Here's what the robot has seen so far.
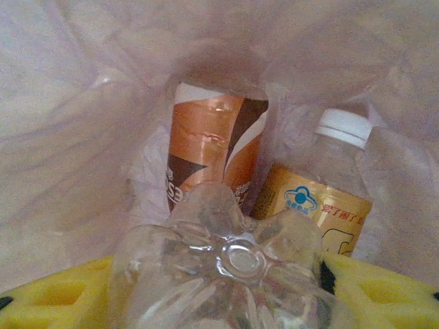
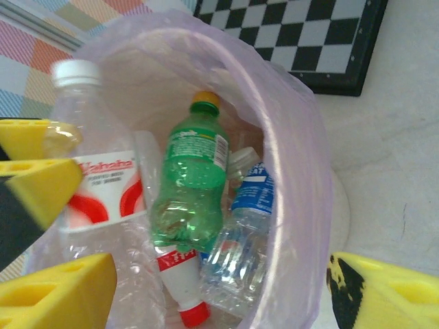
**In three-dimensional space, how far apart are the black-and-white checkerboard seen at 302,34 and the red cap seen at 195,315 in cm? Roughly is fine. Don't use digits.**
Forty-one centimetres.

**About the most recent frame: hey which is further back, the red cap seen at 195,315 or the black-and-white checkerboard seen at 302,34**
The black-and-white checkerboard.

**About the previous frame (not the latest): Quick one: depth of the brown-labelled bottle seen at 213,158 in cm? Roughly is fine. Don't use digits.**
Fifteen centimetres.

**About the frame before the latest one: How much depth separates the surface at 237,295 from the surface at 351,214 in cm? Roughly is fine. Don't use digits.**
Seven centimetres.

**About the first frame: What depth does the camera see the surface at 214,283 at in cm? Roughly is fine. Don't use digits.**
Seven centimetres.

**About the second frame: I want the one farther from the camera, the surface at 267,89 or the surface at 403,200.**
The surface at 403,200.

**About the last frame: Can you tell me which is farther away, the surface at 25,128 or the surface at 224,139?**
The surface at 224,139.

